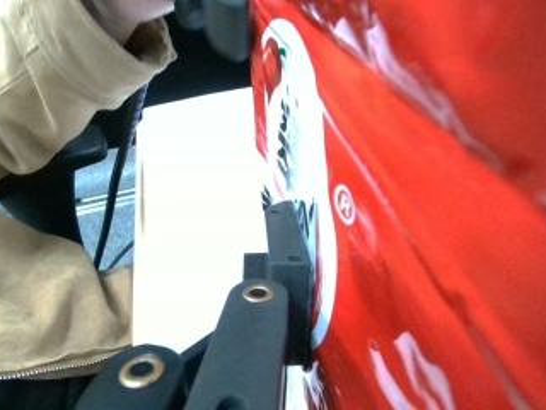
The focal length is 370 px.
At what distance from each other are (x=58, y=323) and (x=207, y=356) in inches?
12.81

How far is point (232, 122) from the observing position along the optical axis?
50.6 centimetres

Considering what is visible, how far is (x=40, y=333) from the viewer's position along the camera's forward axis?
0.305 meters

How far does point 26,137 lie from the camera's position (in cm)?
34.0

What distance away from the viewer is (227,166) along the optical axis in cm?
43.6

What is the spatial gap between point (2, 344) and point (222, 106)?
0.384 meters

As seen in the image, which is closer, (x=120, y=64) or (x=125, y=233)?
(x=120, y=64)

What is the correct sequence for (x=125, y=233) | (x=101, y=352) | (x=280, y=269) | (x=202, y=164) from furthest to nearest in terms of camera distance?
(x=125, y=233) → (x=202, y=164) → (x=101, y=352) → (x=280, y=269)

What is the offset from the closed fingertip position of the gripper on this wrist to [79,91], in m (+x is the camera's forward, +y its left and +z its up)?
(0.190, 0.167, 0.101)

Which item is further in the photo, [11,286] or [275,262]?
[11,286]

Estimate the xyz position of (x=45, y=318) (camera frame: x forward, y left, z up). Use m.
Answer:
(0.314, 0.197, -0.098)

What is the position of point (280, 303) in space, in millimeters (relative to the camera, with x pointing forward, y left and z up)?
(70, -1, -18)

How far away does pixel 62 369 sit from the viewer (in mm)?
304

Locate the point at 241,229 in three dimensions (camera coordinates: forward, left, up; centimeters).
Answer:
(36.2, 3.1, -2.4)

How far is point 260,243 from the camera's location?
34.9cm

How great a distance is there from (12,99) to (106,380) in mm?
349

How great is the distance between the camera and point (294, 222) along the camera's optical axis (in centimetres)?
10.1

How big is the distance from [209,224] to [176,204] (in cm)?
5.2

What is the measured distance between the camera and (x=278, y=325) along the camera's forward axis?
65 mm

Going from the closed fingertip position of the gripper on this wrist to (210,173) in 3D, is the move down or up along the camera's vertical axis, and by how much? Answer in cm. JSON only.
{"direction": "up", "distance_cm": 4.3}

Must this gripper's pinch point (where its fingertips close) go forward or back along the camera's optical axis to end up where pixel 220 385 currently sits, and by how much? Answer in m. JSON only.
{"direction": "back", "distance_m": 0.060}

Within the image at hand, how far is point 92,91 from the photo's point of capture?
30.1cm

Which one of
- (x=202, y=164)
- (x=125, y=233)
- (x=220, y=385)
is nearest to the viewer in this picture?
(x=220, y=385)

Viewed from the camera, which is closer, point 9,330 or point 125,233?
point 9,330

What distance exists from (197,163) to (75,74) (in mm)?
180

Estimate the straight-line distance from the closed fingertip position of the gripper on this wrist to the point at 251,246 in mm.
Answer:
236

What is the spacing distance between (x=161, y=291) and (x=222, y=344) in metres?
0.280
